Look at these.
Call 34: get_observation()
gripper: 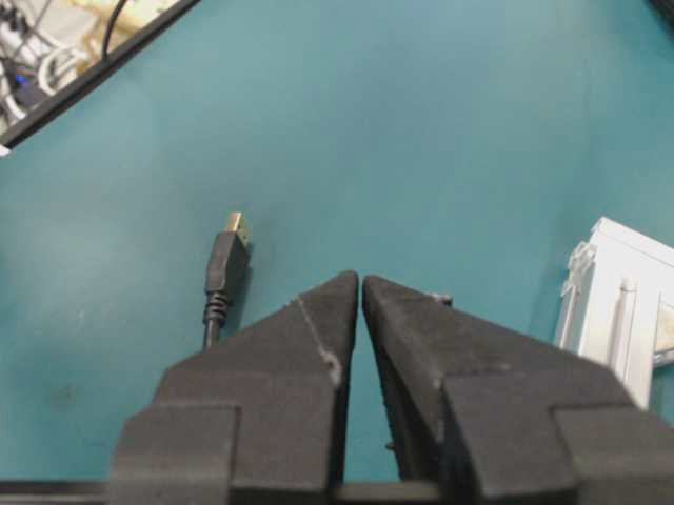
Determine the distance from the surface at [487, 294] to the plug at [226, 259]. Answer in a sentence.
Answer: They're about 11.2 cm apart.
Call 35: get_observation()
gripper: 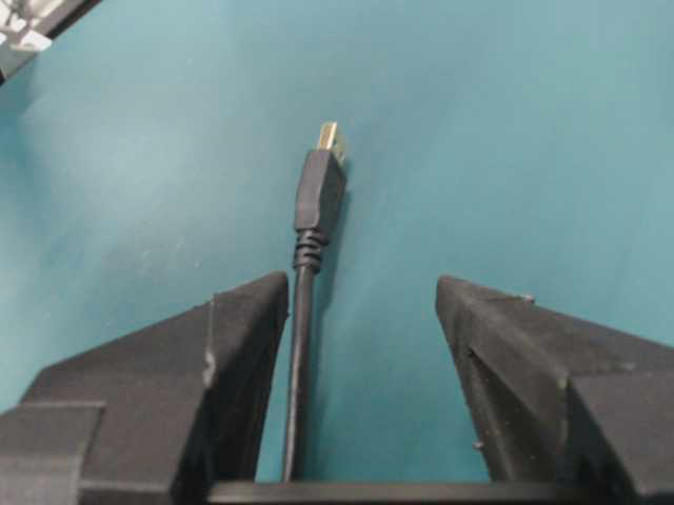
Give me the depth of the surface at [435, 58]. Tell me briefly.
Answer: 24.9 cm or so.
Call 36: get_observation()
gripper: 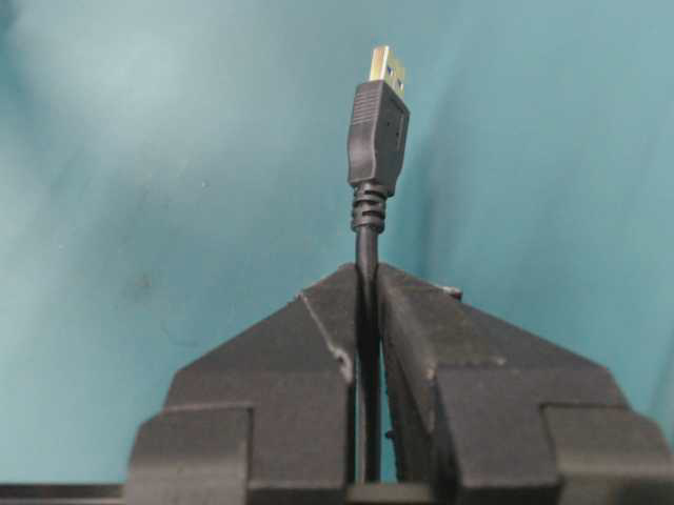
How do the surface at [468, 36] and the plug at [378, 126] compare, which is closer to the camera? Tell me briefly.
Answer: The plug at [378, 126], by the look of it.
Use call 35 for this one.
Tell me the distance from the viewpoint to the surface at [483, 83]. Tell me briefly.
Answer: 24.7 cm from the camera.
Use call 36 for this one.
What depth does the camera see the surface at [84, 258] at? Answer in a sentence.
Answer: That's 18.7 cm.
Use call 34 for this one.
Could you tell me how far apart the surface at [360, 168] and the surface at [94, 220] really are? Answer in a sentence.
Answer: They're about 12.2 cm apart.
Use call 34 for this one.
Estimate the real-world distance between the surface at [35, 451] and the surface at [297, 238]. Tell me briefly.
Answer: Close to 12.9 cm.
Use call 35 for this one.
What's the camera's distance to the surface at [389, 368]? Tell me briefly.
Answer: About 19.3 cm from the camera.
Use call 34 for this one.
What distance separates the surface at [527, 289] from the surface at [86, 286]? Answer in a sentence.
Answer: My estimate is 18.1 cm.
